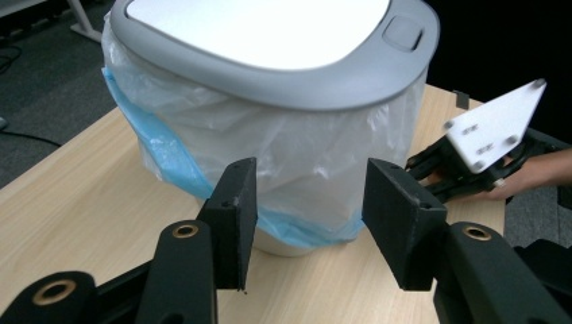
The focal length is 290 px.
- Looking at this photo, what's the depth of point (441, 230)?
- 73 millimeters
- I'd like to know the distance between point (18, 61) and the bin @ (283, 135).
- 2204 millimeters
- Quick one: how much further out is point (51, 45) than point (474, 88)?
- 564 millimeters
- Need the closer of point (460, 203) and the bin @ (283, 135) to the camera.
- The bin @ (283, 135)
- From where this photo was taken, how far away is point (482, 218)?
- 388 millimeters
